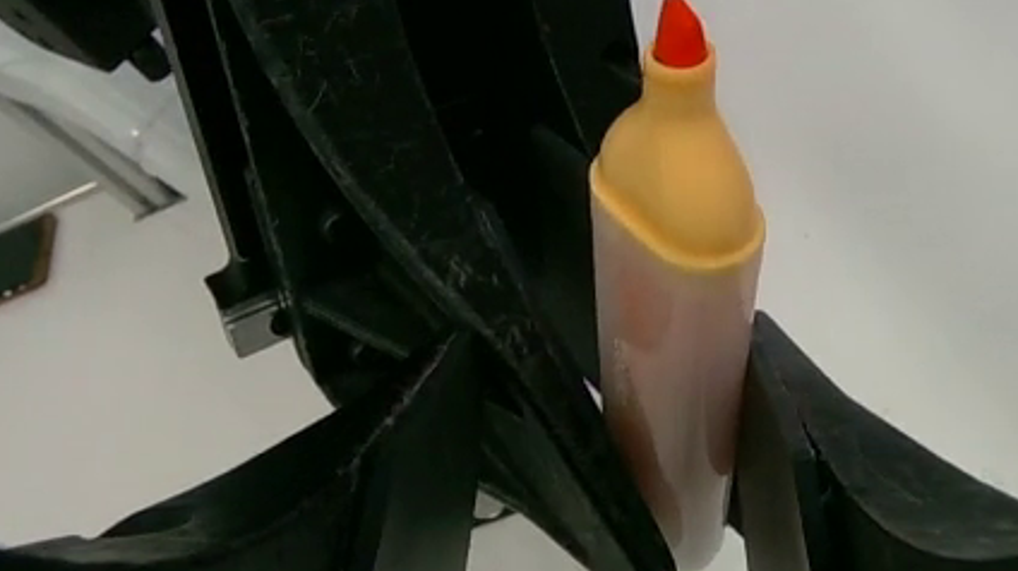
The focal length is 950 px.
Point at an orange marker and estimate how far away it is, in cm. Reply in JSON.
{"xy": [678, 226], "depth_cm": 10.7}
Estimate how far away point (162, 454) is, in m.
0.609
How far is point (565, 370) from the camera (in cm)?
14.5
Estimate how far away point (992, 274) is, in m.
0.493
